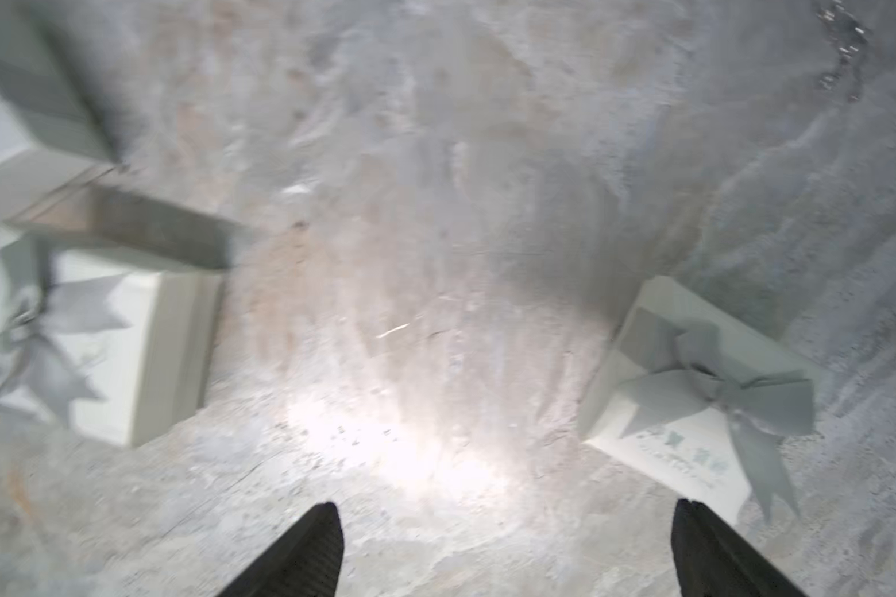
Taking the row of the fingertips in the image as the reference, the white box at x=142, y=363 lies above it.
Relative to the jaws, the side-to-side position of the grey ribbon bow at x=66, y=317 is 18.0 centimetres left.
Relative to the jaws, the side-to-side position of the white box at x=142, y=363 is 15.2 centimetres left.
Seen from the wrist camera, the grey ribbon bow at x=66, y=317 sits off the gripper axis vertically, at 1.3 centimetres up.
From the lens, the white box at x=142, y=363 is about 16.3 centimetres away.
